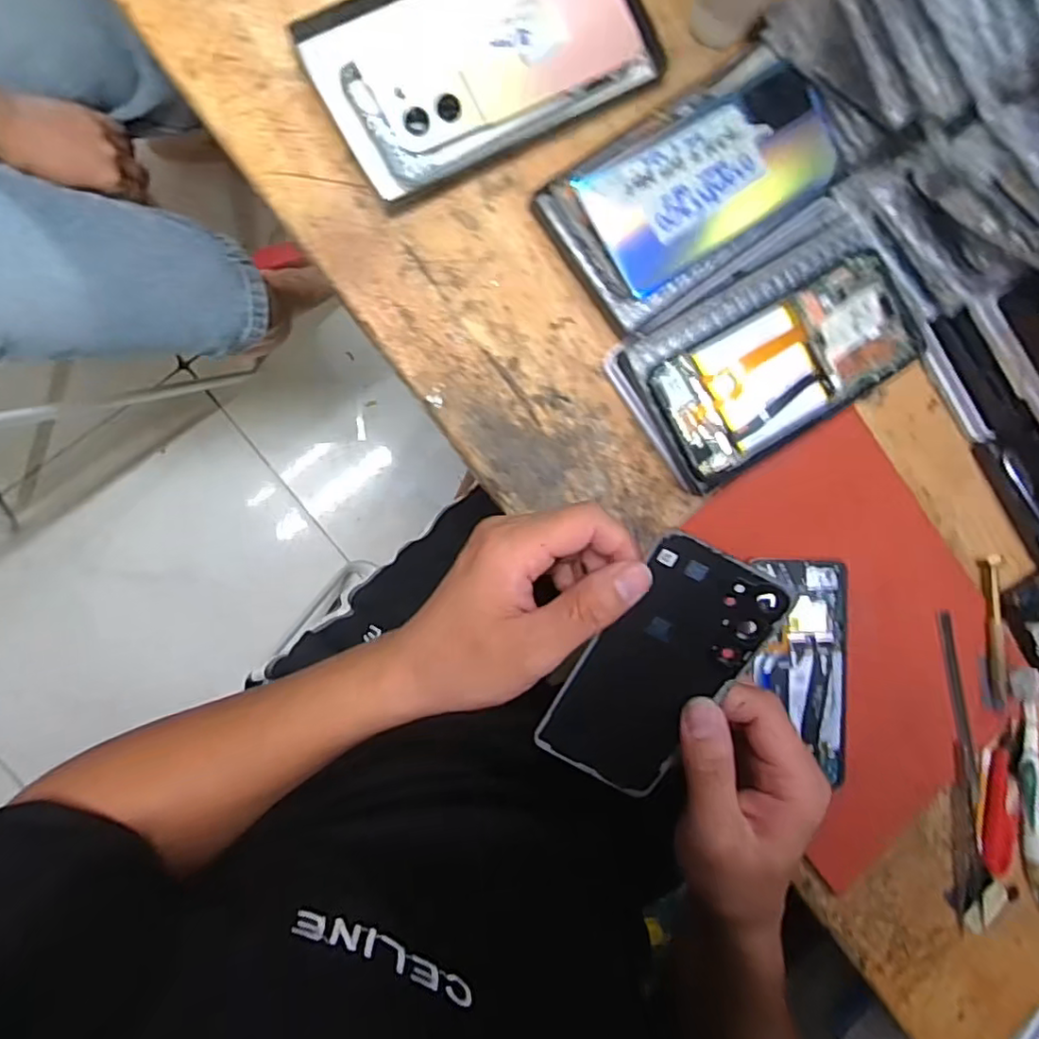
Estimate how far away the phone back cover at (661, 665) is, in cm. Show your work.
Endpoints: (736, 560), (588, 775)
Actual span: about 12.5 cm
Span in the image = sqrt((736 - 588)^2 + (775 - 560)^2) = 261 px
Focal length: about 620 px
Depth = focal length * actual span / span in the image = 620 * 12.5 / 261 = 29.7 cm
